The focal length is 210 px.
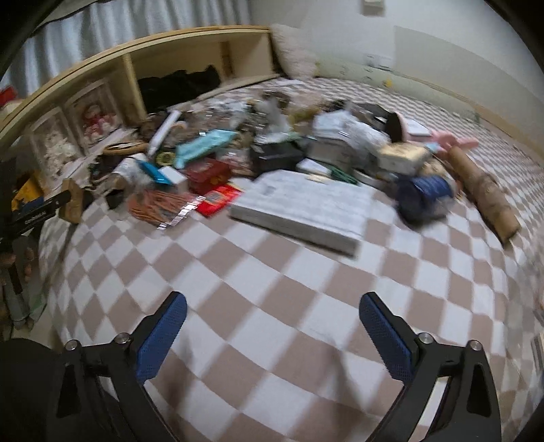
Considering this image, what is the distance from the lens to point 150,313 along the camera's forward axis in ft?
0.512

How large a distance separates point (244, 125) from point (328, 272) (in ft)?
0.955

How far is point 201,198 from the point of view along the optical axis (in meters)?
0.259

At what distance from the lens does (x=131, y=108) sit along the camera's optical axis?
17.18 inches

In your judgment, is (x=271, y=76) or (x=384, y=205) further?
(x=271, y=76)

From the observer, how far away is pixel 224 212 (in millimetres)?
249

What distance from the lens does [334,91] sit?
67.4cm

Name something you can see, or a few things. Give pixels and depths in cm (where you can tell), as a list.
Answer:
- flat white box (306, 207): 21.9 cm
- cardboard roll (486, 197)
- brown box (73, 201)

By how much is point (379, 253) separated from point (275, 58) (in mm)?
1085

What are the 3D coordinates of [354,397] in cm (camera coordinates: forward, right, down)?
(10.5, 5.5, 11.3)

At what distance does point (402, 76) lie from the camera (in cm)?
70.4

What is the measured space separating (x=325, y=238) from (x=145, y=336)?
171mm

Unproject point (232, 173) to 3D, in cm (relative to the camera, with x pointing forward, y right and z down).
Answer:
(28.8, -5.9, -8.6)

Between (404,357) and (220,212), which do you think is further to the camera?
(220,212)

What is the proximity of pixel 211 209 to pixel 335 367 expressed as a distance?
21.0cm

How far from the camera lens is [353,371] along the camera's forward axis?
4.69 inches

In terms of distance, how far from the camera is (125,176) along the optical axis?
26.1 centimetres

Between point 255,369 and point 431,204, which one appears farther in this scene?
point 431,204
